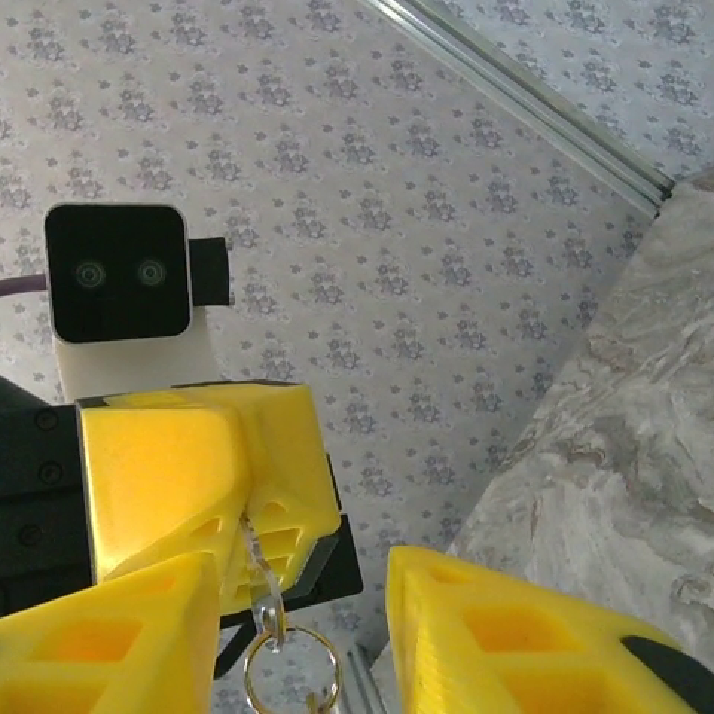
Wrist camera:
**Question:** How far ahead along the tool axis is the small silver key at (x=261, y=573) from the TCP? Reply in plain English.
**Answer:** Approx. 9 millimeters.

